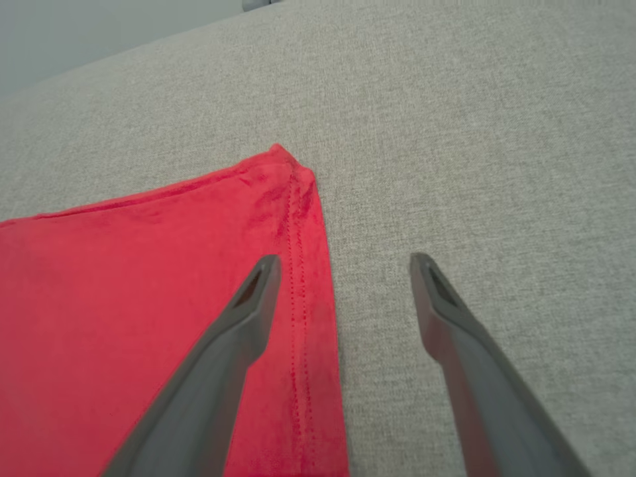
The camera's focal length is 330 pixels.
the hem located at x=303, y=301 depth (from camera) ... 143 mm
